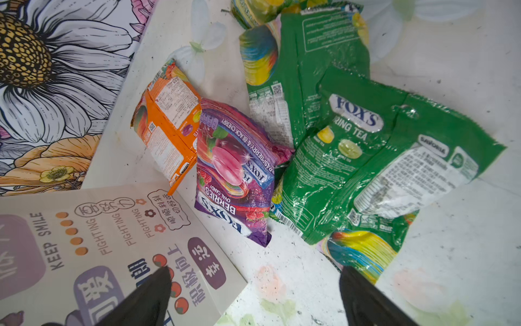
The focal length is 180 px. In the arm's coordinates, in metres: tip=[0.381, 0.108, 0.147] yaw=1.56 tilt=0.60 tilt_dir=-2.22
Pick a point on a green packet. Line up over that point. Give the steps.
Green packet: pixel (395, 150)
Going straight down, the gripper lands at: (301, 214)
Gap right in the picture ≈ 0.069 m
Gap up in the picture ≈ 0.061 m
Picture right, in the arm's axes = (cos(yaw), sin(yaw)) = (cos(1.56), sin(1.56)) = (0.011, 1.000)
Picture up, in the arm's axes = (-sin(yaw), cos(yaw)) = (-1.000, 0.011)
Move = gap right · picture right + gap up · picture up = 0.069 · (0.011, 1.000) + 0.061 · (-1.000, 0.011) = (-0.060, 0.070) m
Goal = tip + move = (0.381, 0.108) + (-0.060, 0.070) = (0.321, 0.178) m
Distance to move = √((-0.060)² + 0.070²) = 0.092 m
Already lined up (within 0.02 m)? 0.092 ≥ 0.02, so no
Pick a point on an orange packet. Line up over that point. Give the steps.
Orange packet: pixel (167, 113)
Going straight down, the gripper lands at: (301, 214)
Gap right in the picture ≈ -0.193 m
Gap up in the picture ≈ 0.108 m
Picture right, in the arm's axes = (cos(yaw), sin(yaw)) = (cos(1.56), sin(1.56)) = (0.011, 1.000)
Picture up, in the arm's axes = (-sin(yaw), cos(yaw)) = (-1.000, 0.011)
Move = gap right · picture right + gap up · picture up = -0.193 · (0.011, 1.000) + 0.108 · (-1.000, 0.011) = (-0.110, -0.192) m
Goal = tip + move = (0.381, 0.108) + (-0.110, -0.192) = (0.271, -0.084) m
Distance to move = √((-0.110)² + (-0.192)²) = 0.221 m
Already lined up (within 0.02 m)? 0.221 ≥ 0.02, so no
